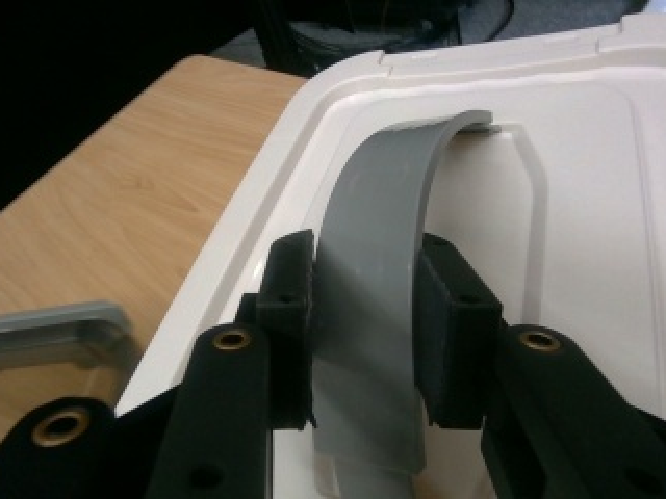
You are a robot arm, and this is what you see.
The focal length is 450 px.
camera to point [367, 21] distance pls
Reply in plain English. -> Around 140.2 cm.
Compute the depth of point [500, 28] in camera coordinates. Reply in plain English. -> Approximately 143.5 cm.
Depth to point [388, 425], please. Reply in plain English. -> It's roughly 9.1 cm from the lens.
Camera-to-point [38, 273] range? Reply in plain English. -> Around 40.9 cm.
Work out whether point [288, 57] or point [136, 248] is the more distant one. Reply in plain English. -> Point [288, 57] is the farther one.
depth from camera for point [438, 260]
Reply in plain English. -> Depth: 9.0 cm.
